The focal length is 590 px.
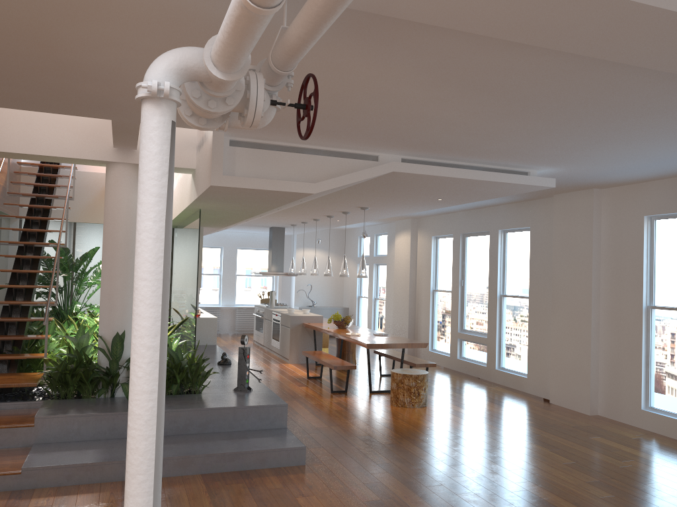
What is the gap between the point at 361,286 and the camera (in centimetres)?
1428

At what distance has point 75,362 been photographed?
553cm

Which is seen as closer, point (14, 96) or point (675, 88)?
point (675, 88)

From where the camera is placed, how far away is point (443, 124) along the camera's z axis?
14.1 feet

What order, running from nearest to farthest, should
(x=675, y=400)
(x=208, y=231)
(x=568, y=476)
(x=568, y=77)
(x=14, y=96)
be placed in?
(x=568, y=77) → (x=14, y=96) → (x=568, y=476) → (x=675, y=400) → (x=208, y=231)

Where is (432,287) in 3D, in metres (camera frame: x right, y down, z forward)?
(1.75, 0.63, 10.89)

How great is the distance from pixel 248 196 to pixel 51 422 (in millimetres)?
2480

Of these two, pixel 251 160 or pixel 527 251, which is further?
pixel 527 251

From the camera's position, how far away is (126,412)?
493cm

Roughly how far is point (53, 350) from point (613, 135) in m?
6.24

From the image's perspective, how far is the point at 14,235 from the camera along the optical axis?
9.01 metres

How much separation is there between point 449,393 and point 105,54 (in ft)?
20.8

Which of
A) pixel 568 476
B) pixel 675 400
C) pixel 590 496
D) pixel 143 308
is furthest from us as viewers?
pixel 675 400

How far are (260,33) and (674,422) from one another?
20.5 ft

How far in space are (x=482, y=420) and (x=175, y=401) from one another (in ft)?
11.0

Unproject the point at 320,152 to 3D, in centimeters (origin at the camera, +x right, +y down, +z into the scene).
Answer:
(-16, -90, 522)

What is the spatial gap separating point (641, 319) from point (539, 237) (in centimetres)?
197

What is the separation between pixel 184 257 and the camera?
311 inches

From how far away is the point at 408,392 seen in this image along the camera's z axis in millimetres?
7044

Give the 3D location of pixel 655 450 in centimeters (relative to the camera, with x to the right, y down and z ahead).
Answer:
(302, 188, 558)

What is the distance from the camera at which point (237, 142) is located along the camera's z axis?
496cm

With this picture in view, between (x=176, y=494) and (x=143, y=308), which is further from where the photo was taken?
(x=176, y=494)

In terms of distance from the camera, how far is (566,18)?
7.58 ft
